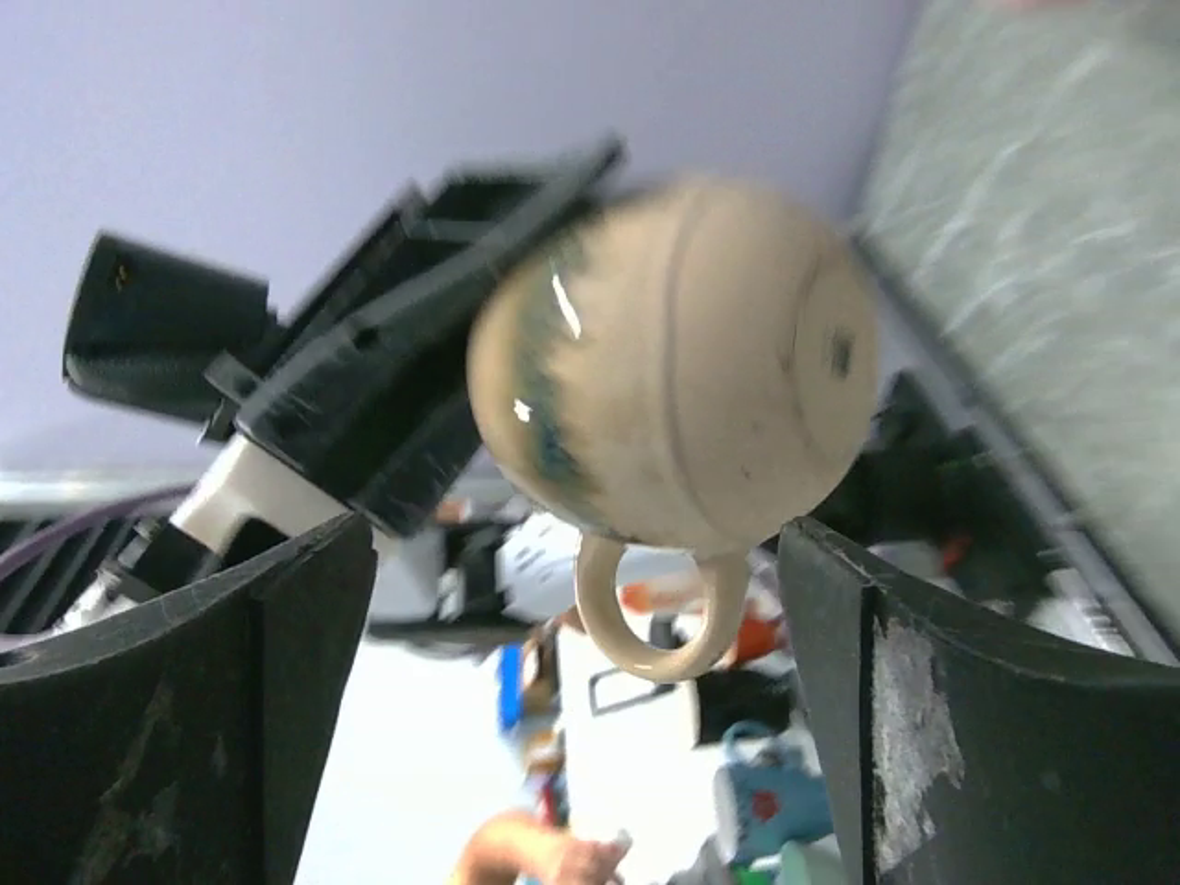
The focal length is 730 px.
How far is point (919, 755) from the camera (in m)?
0.083
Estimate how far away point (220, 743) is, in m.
0.089
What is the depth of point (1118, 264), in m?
0.347
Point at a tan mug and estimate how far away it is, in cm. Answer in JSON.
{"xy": [673, 360], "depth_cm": 14.9}
